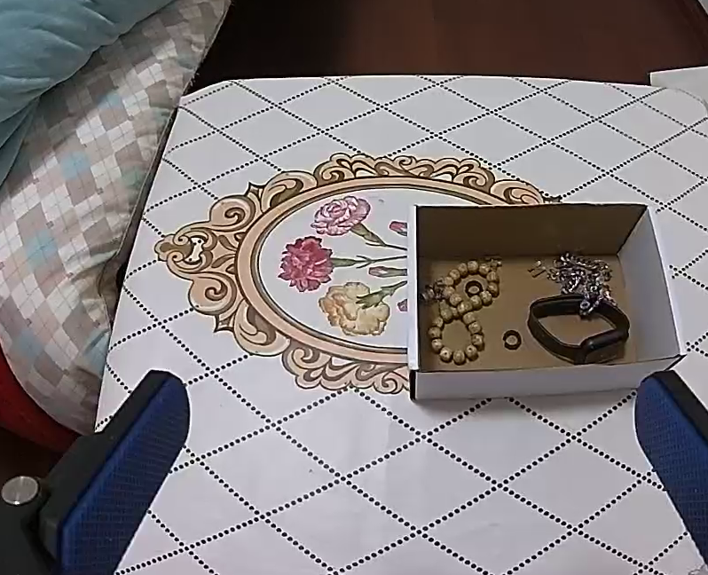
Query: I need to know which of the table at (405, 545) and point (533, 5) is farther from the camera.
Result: The farther one is point (533, 5).
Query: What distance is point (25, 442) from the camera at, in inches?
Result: The camera is 32.6 inches from point (25, 442).
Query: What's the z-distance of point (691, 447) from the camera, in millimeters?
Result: I'd say 81 millimeters.
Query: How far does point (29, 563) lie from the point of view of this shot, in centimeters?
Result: Estimated at 5.9 centimeters.
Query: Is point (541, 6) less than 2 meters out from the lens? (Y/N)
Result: Y
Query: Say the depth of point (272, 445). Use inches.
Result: I'd say 14.9 inches.
